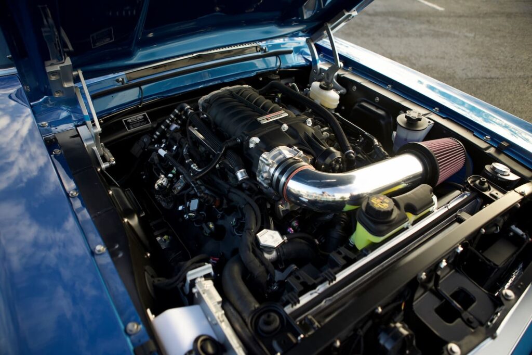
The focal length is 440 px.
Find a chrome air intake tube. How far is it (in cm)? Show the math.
Position in the image: (354, 181)
Edges: (263, 184), (463, 165)
Size in pixels = √((463 - 263)² + (184 - 165)²) = 201 px
Actual size ≈ 47.1 cm
Depth = focal length · actual size / size in pixels = 440 · 47.1 / 201 = 103.1 cm
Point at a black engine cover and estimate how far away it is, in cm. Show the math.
Position in the image: (266, 126)
Edges: (202, 97), (341, 161)
Size in pixels = √((341 - 202)² + (161 - 97)²) = 153 px
Actual size ≈ 40.9 cm
Depth = focal length · actual size / size in pixels = 440 · 40.9 / 153 = 117.6 cm
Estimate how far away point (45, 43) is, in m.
1.005
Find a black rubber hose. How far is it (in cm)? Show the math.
Position in the image: (320, 112)
Edges: (271, 81), (354, 152)
Size in pixels = √((354 - 271)² + (152 - 81)²) = 109 px
Actual size ≈ 30.4 cm
Depth = focal length · actual size / size in pixels = 440 · 30.4 / 109 = 122.7 cm
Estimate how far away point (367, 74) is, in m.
1.577
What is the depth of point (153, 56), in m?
1.316
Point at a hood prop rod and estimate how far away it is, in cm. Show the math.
Position in the image: (92, 130)
Edges: (76, 71), (104, 169)
Size in pixels = √((104 - 76)² + (169 - 71)²) = 102 px
Actual size ≈ 25.3 cm
Depth = focal length · actual size / size in pixels = 440 · 25.3 / 102 = 109.1 cm
